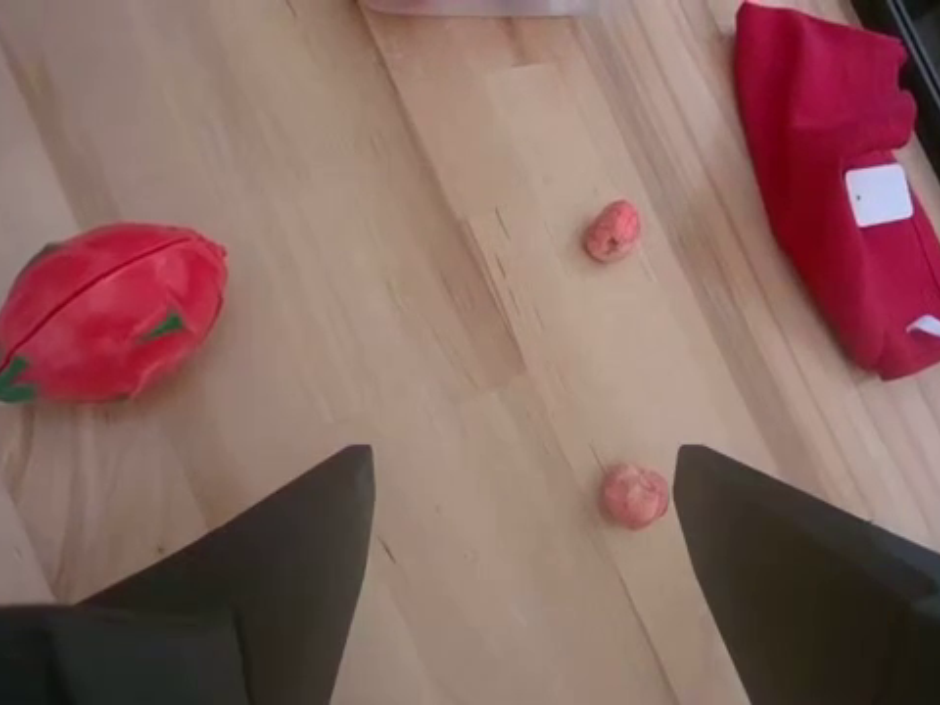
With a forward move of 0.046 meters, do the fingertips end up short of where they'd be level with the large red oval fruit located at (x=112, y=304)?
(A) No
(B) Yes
(B) Yes
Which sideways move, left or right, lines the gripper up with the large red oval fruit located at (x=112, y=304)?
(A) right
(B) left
(B) left
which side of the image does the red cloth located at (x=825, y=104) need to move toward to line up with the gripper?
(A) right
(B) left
(B) left
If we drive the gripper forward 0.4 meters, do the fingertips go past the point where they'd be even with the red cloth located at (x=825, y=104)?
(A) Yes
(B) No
(A) Yes
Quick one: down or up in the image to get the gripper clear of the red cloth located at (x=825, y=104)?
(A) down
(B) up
(A) down
